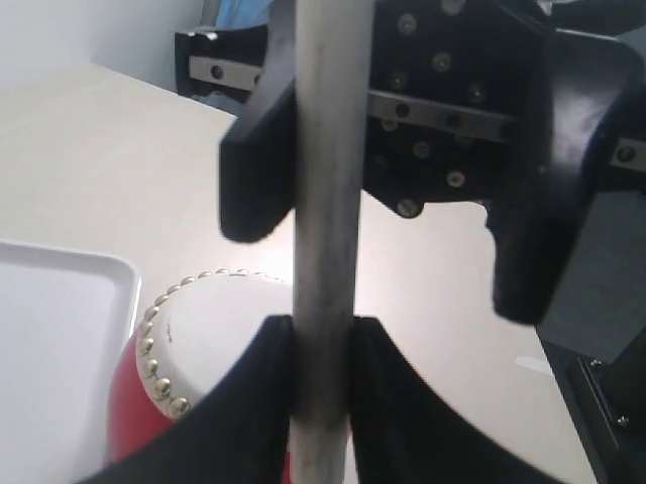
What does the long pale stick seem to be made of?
Wood or plastic
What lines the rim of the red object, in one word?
Studs
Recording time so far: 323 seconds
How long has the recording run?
The recording has run for 323 seconds.
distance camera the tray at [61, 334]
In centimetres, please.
About 35.9 cm.
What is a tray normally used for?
Holding or carrying things
